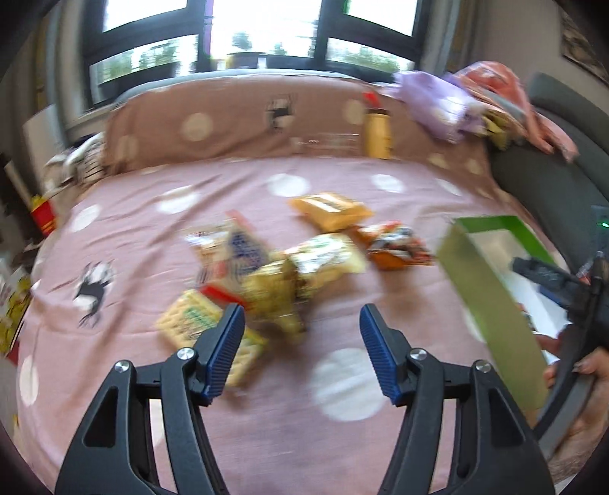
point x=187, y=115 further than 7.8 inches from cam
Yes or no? Yes.
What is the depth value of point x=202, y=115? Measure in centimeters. 42.8
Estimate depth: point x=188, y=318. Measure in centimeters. 18.9
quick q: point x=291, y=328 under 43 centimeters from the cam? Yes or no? Yes.
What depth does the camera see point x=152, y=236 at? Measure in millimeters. 268
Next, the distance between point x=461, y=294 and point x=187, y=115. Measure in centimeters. 61.4
